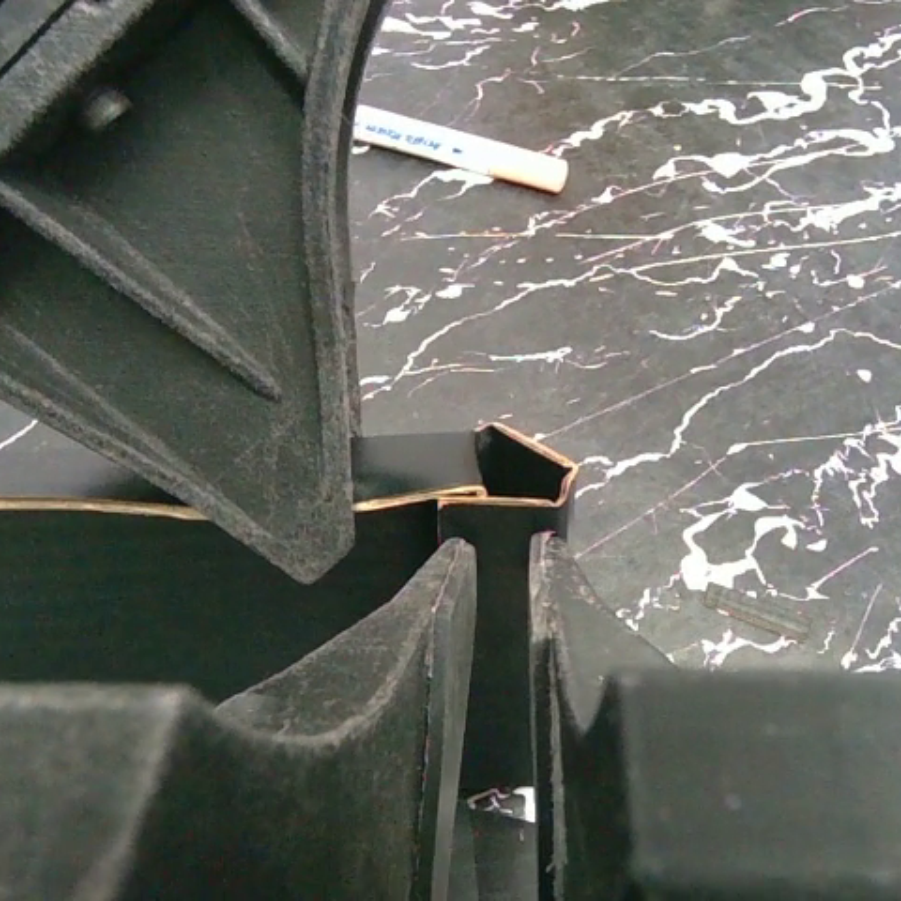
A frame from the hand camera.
aim check on the white stick near 524,167, tolerance 0.03 m Answer: No
How far forward is the white stick near 524,167, measured from the fingertips along where the gripper points? Answer: Around 0.212 m
